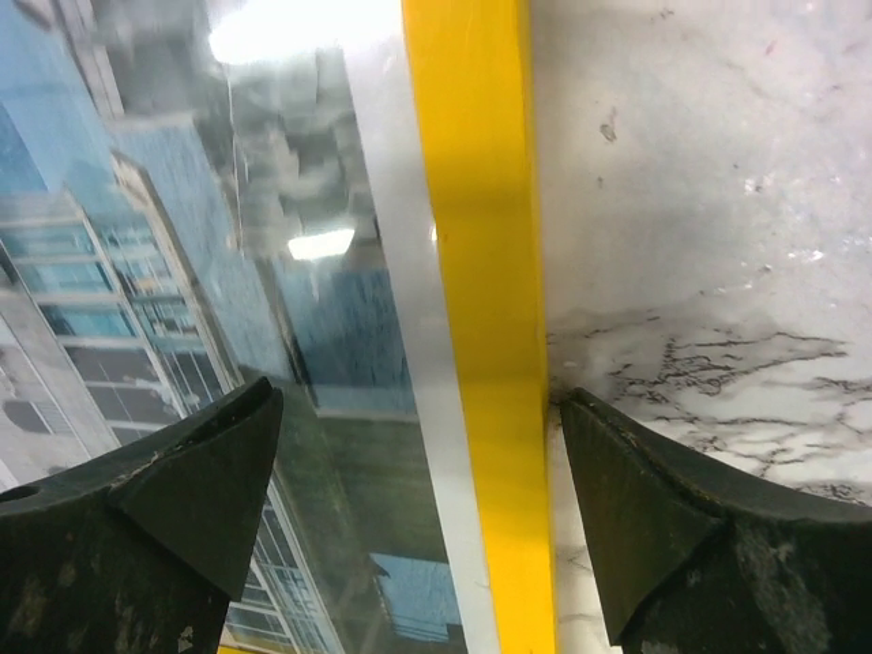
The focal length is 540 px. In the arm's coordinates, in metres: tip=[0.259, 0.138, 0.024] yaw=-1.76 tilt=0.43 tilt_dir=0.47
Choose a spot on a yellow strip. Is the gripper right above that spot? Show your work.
Yellow strip: pixel (468, 47)
Spot straight below the gripper: (427, 384)
Gap right in the picture ≈ 0.014 m
Gap up in the picture ≈ 0.088 m
Picture right, in the arm's axes = (cos(yaw), sin(yaw)) = (cos(-1.76), sin(-1.76)) = (-0.188, -0.982)
Picture up, in the arm's axes = (-sin(yaw), cos(yaw)) = (0.982, -0.188)
Move = gap right × picture right + gap up × picture up = 0.014 × (-0.188, -0.982) + 0.088 × (0.982, -0.188) = (0.084, -0.030) m
Goal = tip + move = (0.259, 0.138) + (0.084, -0.030) = (0.343, 0.108) m
Distance to move = √(0.084² + (-0.030)²) = 0.089 m
Lined up (within 0.02 m)? 0.089 ≥ 0.02, so no
